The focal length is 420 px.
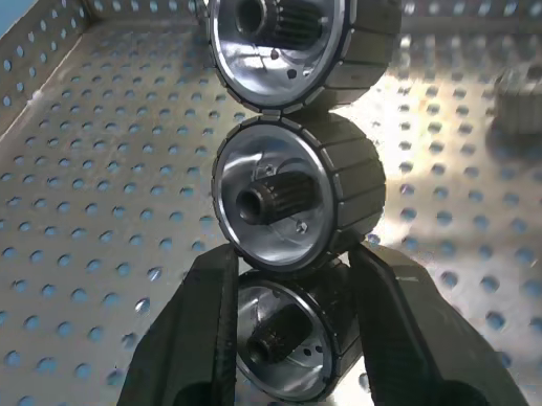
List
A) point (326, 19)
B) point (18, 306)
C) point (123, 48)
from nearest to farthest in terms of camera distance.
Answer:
point (326, 19) < point (18, 306) < point (123, 48)

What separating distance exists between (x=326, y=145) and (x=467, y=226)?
11.9cm

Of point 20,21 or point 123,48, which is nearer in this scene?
point 20,21

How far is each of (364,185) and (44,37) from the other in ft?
0.870

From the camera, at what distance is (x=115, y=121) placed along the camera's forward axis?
0.234 m

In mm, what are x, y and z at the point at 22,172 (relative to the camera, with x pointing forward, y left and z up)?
(214, 133, 17)

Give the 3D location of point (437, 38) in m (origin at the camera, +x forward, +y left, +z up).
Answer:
(0.258, -0.102, 0.101)

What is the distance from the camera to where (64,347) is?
5.97 inches

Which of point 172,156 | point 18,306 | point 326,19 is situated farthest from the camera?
point 172,156

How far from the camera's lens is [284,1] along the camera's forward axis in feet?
0.251

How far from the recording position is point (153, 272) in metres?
0.171

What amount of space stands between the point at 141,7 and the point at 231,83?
0.827 feet

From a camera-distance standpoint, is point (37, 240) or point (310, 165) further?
point (37, 240)

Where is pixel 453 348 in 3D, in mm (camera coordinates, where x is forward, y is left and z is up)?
(61, -27, -22)

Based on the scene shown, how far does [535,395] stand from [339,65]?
12.6 cm

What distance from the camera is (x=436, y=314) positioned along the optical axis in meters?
0.067

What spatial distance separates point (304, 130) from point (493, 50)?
8.61 inches

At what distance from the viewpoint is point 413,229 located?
0.177 meters

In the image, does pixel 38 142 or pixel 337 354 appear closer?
pixel 337 354

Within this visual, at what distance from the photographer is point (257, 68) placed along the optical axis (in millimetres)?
88

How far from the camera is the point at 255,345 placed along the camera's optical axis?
85 millimetres

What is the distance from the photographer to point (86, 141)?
22.6 centimetres

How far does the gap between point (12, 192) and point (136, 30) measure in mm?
154
